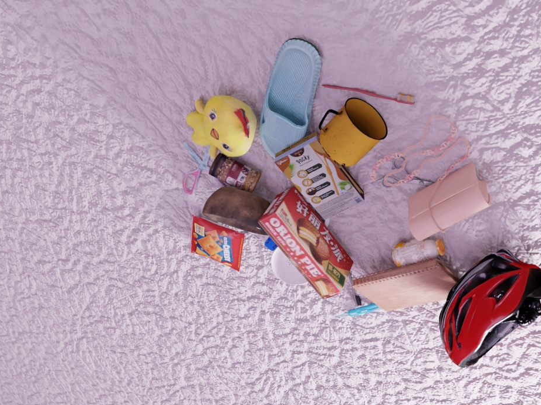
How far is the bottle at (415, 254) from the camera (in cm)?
116.3
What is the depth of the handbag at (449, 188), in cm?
102.4
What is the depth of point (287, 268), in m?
1.27
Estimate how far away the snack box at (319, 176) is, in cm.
111.8
